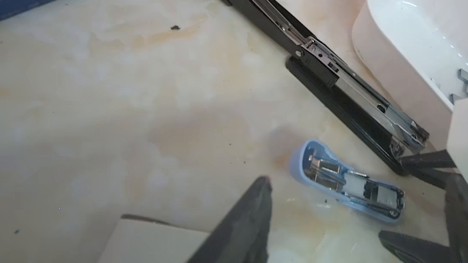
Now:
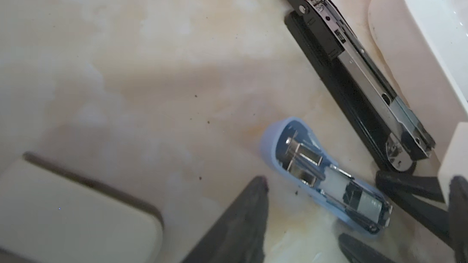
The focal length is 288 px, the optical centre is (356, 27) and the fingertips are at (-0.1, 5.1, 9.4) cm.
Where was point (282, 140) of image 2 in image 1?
[305, 160]
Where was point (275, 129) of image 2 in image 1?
[298, 153]
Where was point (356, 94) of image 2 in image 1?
[356, 111]
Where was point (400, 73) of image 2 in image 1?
[388, 83]
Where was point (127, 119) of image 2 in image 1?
[183, 175]
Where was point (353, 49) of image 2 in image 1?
[346, 74]
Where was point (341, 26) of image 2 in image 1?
[332, 58]
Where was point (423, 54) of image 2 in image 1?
[402, 65]
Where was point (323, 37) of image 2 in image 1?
[320, 71]
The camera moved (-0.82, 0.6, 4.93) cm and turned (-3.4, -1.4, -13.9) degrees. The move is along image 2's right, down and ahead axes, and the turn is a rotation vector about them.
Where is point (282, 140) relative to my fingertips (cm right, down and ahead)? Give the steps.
Same point in image 1: (305, 160)
Lens distortion: small, but non-square pixels can throw off triangulation
Estimated depth: about 15.3 cm
Right of the camera: about -3.9 cm
Down from the camera: about 5.6 cm
Offset = (right, down, depth) - fingertips = (-3.9, 5.6, 15.3) - (-0.1, 5.1, 9.4) = (-3.8, 0.5, 5.9) cm
Between the fingers? no
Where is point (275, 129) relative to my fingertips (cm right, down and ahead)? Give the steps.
Same point in image 1: (298, 153)
Lens distortion: small, but non-square pixels can throw off triangulation
Estimated depth: about 15.2 cm
Right of the camera: about -4.3 cm
Down from the camera: about 5.0 cm
Offset = (right, down, depth) - fingertips = (-4.3, 5.0, 15.2) - (-0.1, 5.1, 9.4) = (-4.2, -0.1, 5.8) cm
Between the fingers? no
